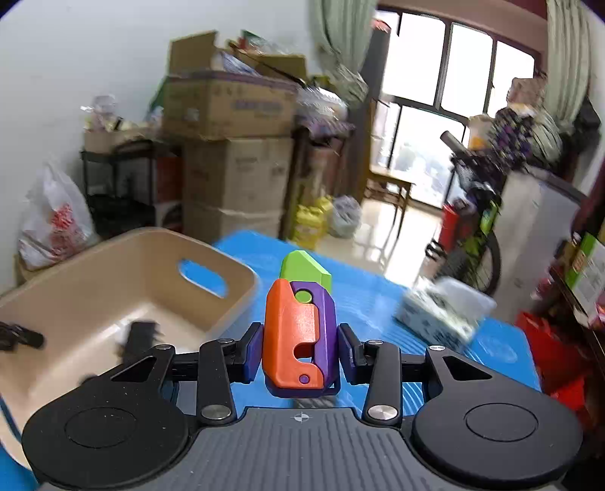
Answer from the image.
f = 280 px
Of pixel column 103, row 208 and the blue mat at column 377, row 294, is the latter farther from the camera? No
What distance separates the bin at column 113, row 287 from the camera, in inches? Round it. 12 inches
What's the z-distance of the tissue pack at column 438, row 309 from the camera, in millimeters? 392 millimeters
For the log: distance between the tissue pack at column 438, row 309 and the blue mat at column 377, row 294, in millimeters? 132 millimeters
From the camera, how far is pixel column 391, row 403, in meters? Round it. 0.06 meters
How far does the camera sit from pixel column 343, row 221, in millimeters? 1735 millimeters
